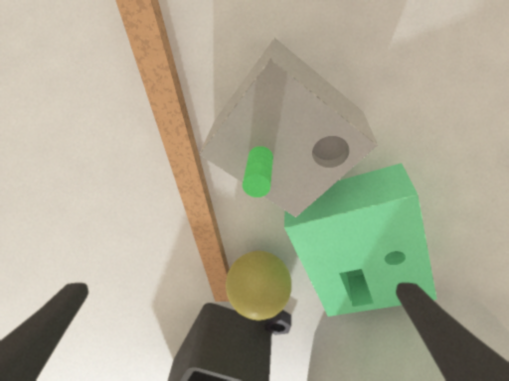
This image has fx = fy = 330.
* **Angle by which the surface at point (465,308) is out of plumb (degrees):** 12
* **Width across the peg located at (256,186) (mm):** 14
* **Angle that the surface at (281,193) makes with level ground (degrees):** 0
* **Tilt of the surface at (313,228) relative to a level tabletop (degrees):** 0
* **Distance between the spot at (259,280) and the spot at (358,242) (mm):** 80
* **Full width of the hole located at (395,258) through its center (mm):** 15
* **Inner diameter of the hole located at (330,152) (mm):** 20
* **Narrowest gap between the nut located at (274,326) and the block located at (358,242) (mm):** 63
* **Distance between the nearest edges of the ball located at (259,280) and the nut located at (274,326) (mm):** 50
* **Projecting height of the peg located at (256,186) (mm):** 29
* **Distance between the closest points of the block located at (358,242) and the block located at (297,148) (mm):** 13
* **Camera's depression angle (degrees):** 54
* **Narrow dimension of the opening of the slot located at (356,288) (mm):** 17
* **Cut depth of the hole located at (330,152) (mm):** 9
